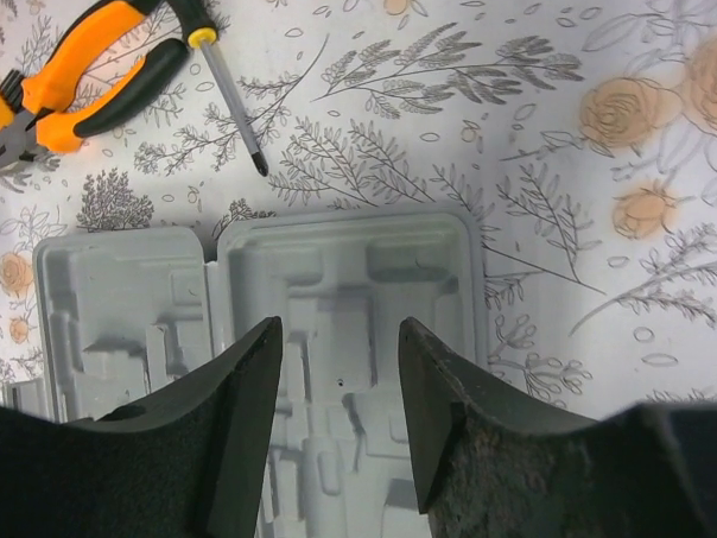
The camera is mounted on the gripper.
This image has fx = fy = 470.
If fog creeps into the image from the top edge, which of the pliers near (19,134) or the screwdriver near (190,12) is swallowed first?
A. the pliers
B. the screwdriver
B. the screwdriver
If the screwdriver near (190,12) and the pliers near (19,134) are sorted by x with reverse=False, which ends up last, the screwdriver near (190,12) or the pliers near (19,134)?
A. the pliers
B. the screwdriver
B. the screwdriver
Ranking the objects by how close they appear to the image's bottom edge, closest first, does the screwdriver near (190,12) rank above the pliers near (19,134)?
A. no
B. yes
A. no
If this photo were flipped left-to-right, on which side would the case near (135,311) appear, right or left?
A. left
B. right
B. right
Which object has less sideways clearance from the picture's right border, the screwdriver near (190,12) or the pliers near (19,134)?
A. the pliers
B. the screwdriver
B. the screwdriver
